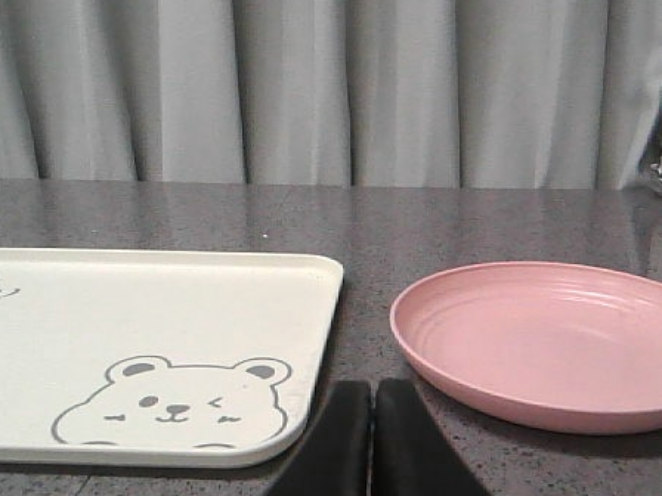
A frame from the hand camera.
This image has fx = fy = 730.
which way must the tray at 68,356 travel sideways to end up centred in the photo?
Right.
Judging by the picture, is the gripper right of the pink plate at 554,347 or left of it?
Left.
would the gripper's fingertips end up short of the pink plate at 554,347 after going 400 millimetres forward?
Nope.
